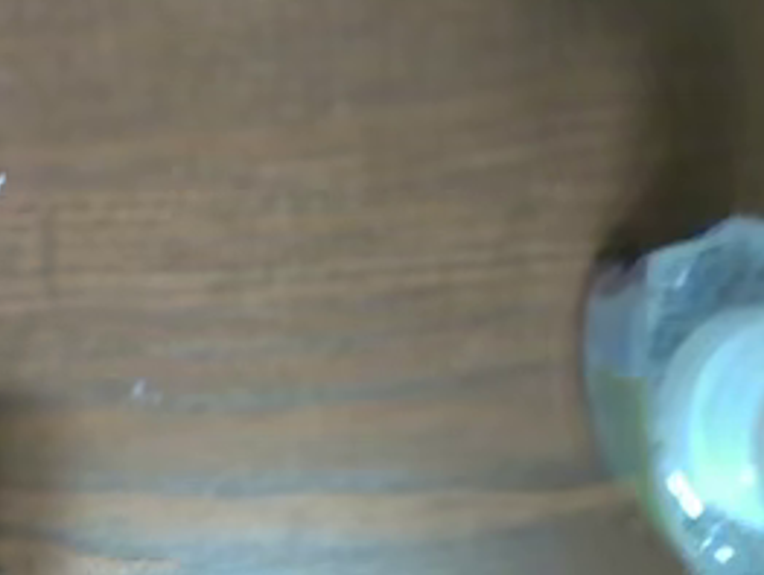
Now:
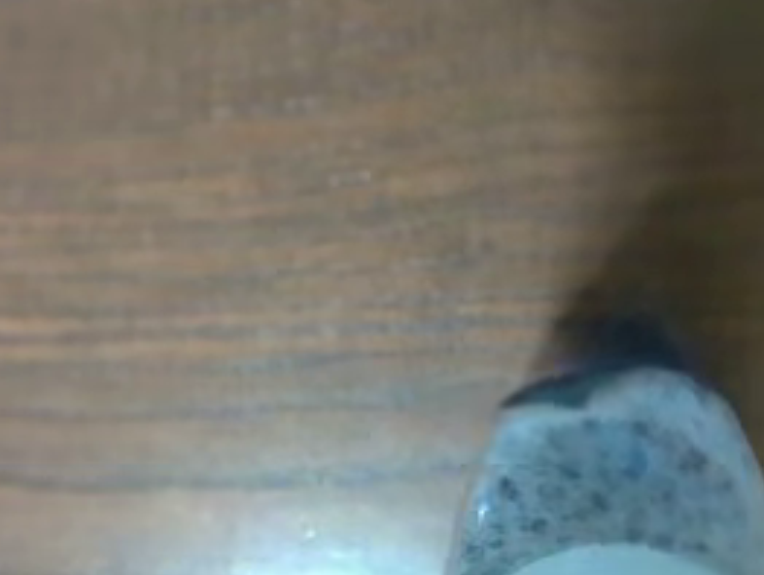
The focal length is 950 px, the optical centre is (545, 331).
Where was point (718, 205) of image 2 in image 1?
[712, 165]
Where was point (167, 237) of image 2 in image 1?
[299, 205]
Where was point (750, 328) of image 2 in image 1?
hidden
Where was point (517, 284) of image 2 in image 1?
[572, 228]
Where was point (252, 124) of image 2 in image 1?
[365, 115]
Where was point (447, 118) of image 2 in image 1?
[514, 108]
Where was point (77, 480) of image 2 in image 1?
[228, 402]
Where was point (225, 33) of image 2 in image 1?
[342, 48]
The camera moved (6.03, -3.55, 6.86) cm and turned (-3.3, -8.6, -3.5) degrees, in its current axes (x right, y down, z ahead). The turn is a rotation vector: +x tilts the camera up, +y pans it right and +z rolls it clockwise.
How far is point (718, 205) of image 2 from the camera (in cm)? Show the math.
In image 1: (712, 165)
Lens distortion: small
With the camera's turn undone = (712, 165) rotated by (3.3, 8.6, 3.5) degrees = (879, 116)
Parallax in x = 879 - 718 = 161 px
Pixels from centre = 879 - 545 = 334 px
Depth = (focal length · move right - pixels from centre · move ahead) / parallax = (950 · 6.03 - 334 · 6.86) / 161 = (5728.5 - 2291.24) / 161 = 3437.26 / 161 = 21.3 cm
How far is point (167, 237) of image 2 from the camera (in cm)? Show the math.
In image 1: (299, 205)
Lens distortion: small
With the camera's turn undone = (299, 205) rotated by (3.3, 8.6, 3.5) degrees = (454, 143)
Parallax in x = 454 - 167 = 287 px
Pixels from centre = 454 - 545 = -91 px
Depth = (focal length · move right - pixels from centre · move ahead) / parallax = (950 · 6.03 - (-91) · 6.86) / 287 = (5728.5 - (-624.26)) / 287 = 6352.76 / 287 = 22.1 cm
